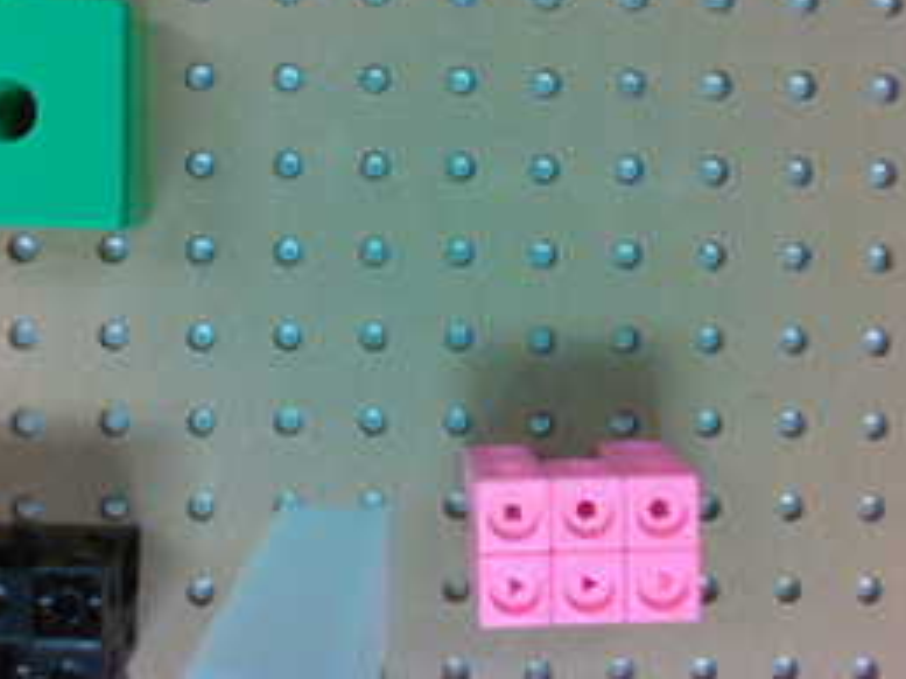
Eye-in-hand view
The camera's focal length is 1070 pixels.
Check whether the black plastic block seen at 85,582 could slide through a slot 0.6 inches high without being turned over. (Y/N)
N
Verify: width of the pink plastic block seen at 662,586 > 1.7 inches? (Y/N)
N
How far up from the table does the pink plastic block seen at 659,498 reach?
Its top is 1.6 inches up.
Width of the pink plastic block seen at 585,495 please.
0.7 inches or so.
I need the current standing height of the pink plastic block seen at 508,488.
It's 1.6 inches tall.
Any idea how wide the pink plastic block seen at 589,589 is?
0.7 inches or so.
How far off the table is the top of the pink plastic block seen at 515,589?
It reaches 1.6 inches.
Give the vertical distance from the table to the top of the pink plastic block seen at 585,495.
It reaches 1.6 inches.
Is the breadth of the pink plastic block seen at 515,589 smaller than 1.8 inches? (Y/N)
Y
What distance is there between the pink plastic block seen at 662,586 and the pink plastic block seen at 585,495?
About 1.3 inches apart.
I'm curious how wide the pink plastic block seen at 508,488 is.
It's about 0.8 inches across.
